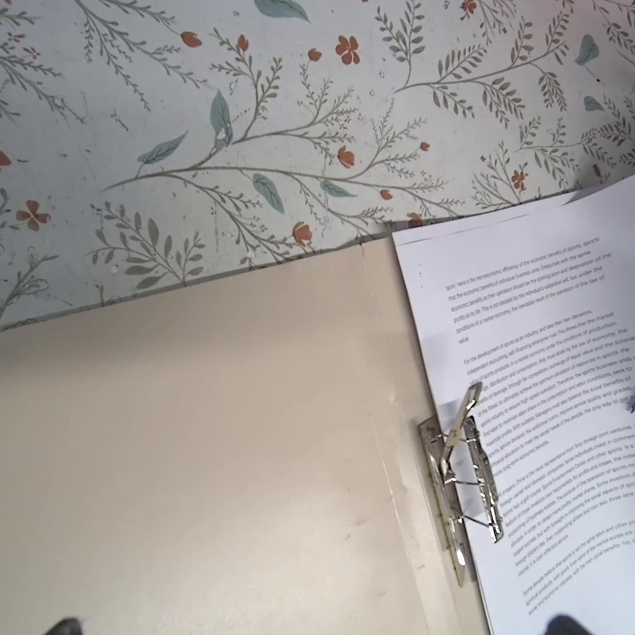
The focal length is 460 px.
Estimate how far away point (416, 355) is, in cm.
28.0
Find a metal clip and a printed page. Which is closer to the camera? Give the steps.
Metal clip: pixel (439, 443), depth: about 27.6 cm
Printed page: pixel (544, 294), depth: about 32.6 cm
Depths: 27.6 < 32.6
Closer to the camera: metal clip
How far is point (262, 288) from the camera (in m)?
0.243
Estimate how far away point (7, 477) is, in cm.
19.7
